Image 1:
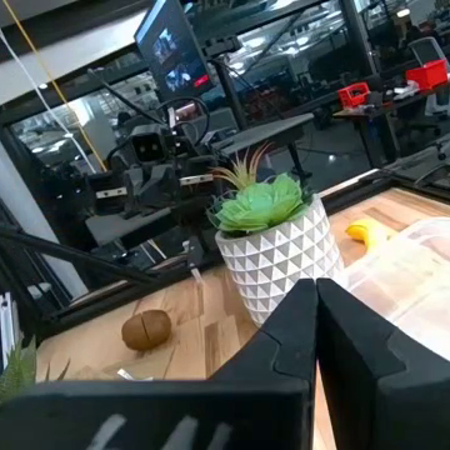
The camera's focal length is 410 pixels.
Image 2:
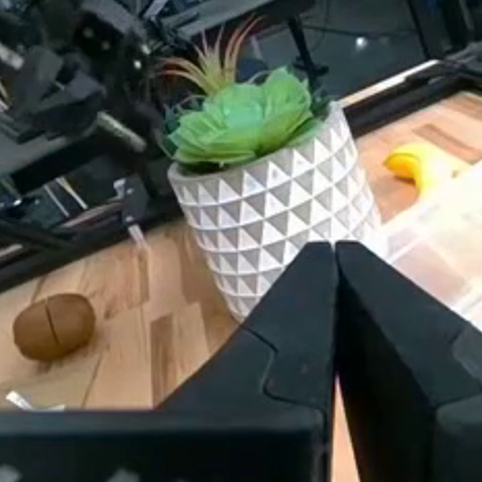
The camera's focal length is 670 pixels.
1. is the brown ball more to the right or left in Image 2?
left
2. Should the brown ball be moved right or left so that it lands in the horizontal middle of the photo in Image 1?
right
